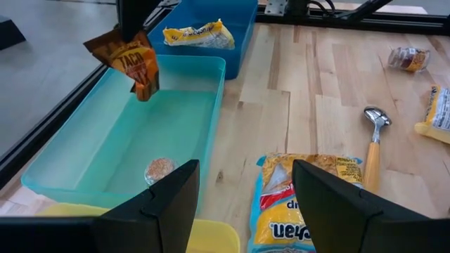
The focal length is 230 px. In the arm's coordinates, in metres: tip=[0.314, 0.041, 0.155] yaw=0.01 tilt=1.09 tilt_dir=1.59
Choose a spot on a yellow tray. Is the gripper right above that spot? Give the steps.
Yellow tray: pixel (214, 238)
Where the gripper would land: (243, 242)
Error right in the picture ~ -0.027 m
Error up in the picture ~ 0.011 m
Picture right, in the arm's axes = (cos(yaw), sin(yaw)) = (cos(0.01), sin(0.01)) = (1.000, 0.010)
Picture up, in the arm's axes = (-sin(yaw), cos(yaw)) = (-0.010, 1.000)
Move = error right * picture right + error up * picture up = -0.027 * (1.000, 0.010) + 0.011 * (-0.010, 1.000) = (-0.027, 0.011) m
Target = tip + move = (0.314, 0.041) + (-0.027, 0.011) = (0.287, 0.052) m
Distance to move = sqrt((-0.027)**2 + 0.011**2) = 0.029 m
Lined up (within 0.02 m)? 0.029 >= 0.02, so no
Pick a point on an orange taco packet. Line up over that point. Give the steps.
Orange taco packet: pixel (130, 57)
Where the gripper would land: (243, 242)
Error right in the picture ~ -0.152 m
Error up in the picture ~ 0.236 m
Picture right, in the arm's axes = (cos(yaw), sin(yaw)) = (cos(0.01), sin(0.01)) = (1.000, 0.010)
Picture up, in the arm's axes = (-sin(yaw), cos(yaw)) = (-0.010, 1.000)
Move = error right * picture right + error up * picture up = -0.152 * (1.000, 0.010) + 0.236 * (-0.010, 1.000) = (-0.154, 0.234) m
Target = tip + move = (0.314, 0.041) + (-0.154, 0.234) = (0.160, 0.275) m
Distance to move = sqrt((-0.154)**2 + 0.234**2) = 0.280 m
Lined up to begin with (within 0.02 m)? 0.280 >= 0.02, so no
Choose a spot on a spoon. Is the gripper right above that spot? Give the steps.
Spoon: pixel (375, 114)
Where the gripper would land: (243, 242)
Error right in the picture ~ 0.220 m
Error up in the picture ~ 0.198 m
Picture right, in the arm's axes = (cos(yaw), sin(yaw)) = (cos(0.01), sin(0.01)) = (1.000, 0.010)
Picture up, in the arm's axes = (-sin(yaw), cos(yaw)) = (-0.010, 1.000)
Move = error right * picture right + error up * picture up = 0.220 * (1.000, 0.010) + 0.198 * (-0.010, 1.000) = (0.218, 0.200) m
Target = tip + move = (0.314, 0.041) + (0.218, 0.200) = (0.532, 0.241) m
Distance to move = sqrt(0.218**2 + 0.200**2) = 0.296 m
Lined up (within 0.02 m)? 0.296 >= 0.02, so no
